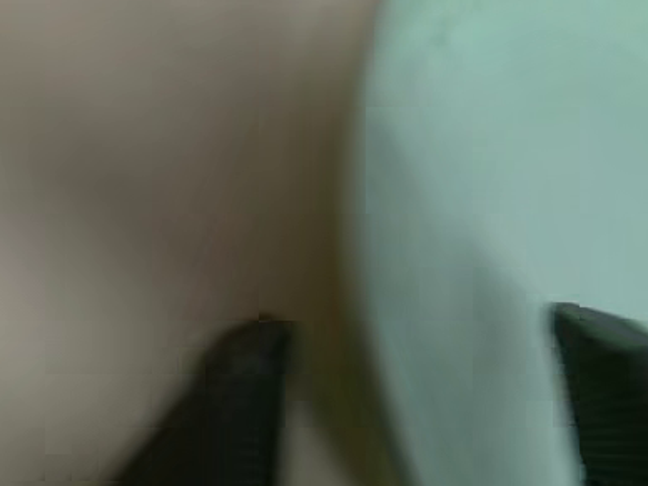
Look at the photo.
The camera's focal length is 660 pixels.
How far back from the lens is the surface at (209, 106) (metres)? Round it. 0.11 metres
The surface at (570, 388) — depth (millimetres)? 89 millimetres
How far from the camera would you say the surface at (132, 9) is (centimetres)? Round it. 11 centimetres
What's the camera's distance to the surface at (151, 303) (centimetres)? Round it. 10 centimetres
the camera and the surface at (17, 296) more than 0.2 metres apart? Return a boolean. false
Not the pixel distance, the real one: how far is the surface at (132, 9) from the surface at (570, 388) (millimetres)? 88 millimetres
